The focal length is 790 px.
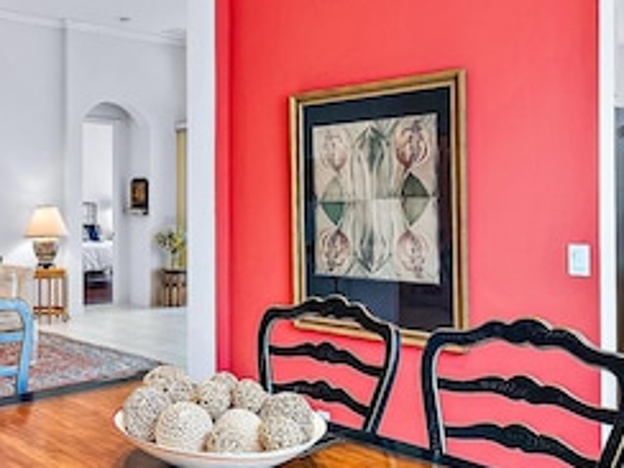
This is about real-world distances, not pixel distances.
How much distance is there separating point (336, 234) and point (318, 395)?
130cm

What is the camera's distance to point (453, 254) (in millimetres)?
3187

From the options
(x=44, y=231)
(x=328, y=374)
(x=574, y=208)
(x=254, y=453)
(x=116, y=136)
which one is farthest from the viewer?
(x=116, y=136)

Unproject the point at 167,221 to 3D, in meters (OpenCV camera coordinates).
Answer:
(-1.86, -0.16, 9.95)

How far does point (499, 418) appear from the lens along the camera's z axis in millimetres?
3104

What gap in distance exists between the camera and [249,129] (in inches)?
150

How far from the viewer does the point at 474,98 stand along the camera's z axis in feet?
10.2

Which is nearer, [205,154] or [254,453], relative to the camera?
[254,453]

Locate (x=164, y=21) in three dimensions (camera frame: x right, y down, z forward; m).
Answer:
(-1.63, -2.35, 8.53)

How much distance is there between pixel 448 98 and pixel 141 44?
689 cm

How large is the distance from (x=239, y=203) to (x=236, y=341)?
668 mm

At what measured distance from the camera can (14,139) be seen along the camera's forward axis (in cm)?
809

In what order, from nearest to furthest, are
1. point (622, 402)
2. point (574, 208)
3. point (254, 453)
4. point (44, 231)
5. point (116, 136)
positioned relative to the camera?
point (254, 453) < point (622, 402) < point (574, 208) < point (44, 231) < point (116, 136)

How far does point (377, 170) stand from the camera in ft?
11.1

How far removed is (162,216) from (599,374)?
7.53m

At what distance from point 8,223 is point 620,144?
6.34 m

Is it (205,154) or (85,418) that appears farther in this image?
(205,154)

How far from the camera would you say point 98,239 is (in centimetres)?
1242

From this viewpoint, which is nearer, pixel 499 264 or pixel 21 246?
pixel 499 264

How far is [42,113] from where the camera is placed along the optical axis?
8.35 m

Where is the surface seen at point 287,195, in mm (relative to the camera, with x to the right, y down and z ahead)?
(-128, -178, 3665)

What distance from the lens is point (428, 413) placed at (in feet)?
6.88

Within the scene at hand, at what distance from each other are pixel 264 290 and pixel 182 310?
5990 millimetres
